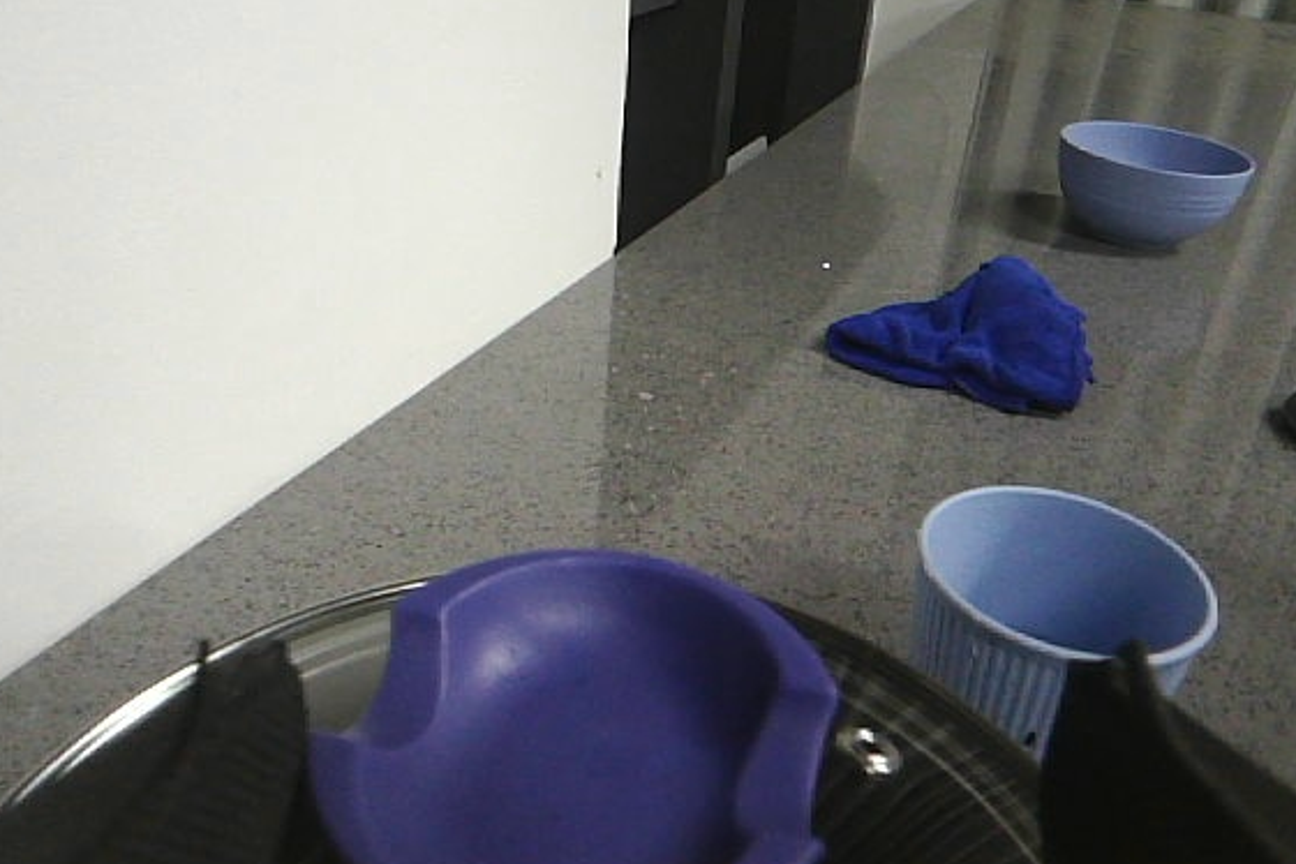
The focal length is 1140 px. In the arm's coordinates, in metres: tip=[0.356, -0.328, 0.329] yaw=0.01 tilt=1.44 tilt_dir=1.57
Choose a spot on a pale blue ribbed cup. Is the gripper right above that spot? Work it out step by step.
Pale blue ribbed cup: pixel (1038, 581)
Going straight down, the gripper lands at: (670, 852)
Gap right in the picture ≈ 0.126 m
Gap up in the picture ≈ 0.208 m
Picture right, in the arm's axes = (cos(yaw), sin(yaw)) = (cos(0.01), sin(0.01)) = (1.000, 0.010)
Picture up, in the arm's axes = (-sin(yaw), cos(yaw)) = (-0.010, 1.000)
Move = gap right × picture right + gap up × picture up = 0.126 × (1.000, 0.010) + 0.208 × (-0.010, 1.000) = (0.124, 0.209) m
New position = tip + move = (0.356, -0.328) + (0.124, 0.209) = (0.480, -0.119) m
Length of the move = √(0.124² + 0.209²) = 0.243 m
Lined up (within 0.02 m)? 0.243 ≥ 0.02, so no
